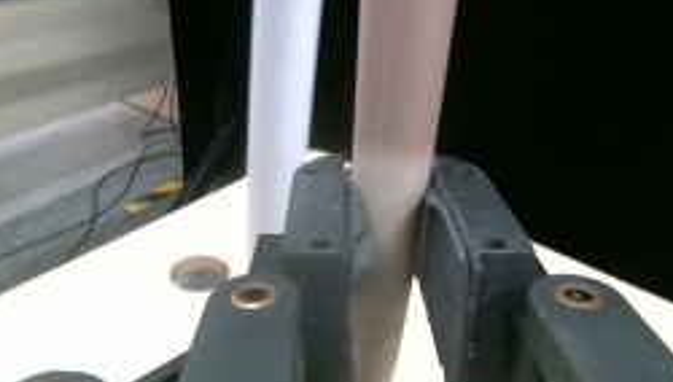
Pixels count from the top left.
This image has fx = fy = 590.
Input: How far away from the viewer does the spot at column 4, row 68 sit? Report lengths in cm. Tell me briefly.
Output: Close to 144.4 centimeters.
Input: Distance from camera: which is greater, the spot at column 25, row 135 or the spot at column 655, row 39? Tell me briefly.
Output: The spot at column 25, row 135, I'd say.
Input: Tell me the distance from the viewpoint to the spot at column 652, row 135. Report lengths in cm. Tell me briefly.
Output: Depth: 108.8 centimeters.
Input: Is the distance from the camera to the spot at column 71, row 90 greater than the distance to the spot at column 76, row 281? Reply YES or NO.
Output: YES
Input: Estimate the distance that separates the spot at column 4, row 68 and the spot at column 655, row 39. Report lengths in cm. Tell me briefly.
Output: Roughly 146.4 centimeters.
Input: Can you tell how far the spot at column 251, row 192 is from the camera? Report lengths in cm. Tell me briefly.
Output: Roughly 19.3 centimeters.
